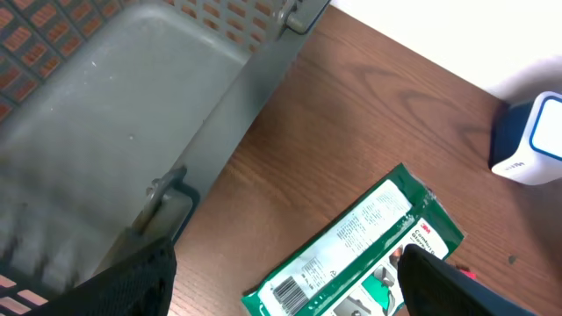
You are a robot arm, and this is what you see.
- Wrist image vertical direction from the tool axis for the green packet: down
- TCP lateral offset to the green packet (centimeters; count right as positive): 6.7
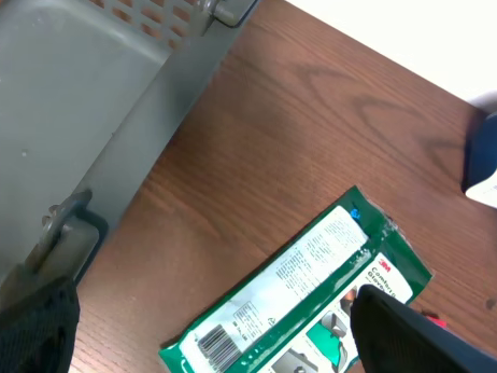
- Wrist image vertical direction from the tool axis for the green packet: down
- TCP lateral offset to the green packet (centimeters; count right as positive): 6.7
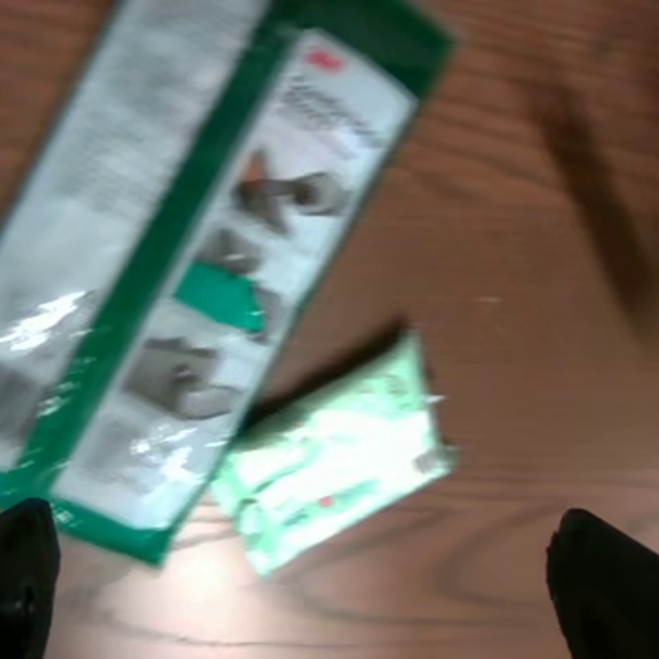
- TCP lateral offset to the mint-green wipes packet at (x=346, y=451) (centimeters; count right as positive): 1.8
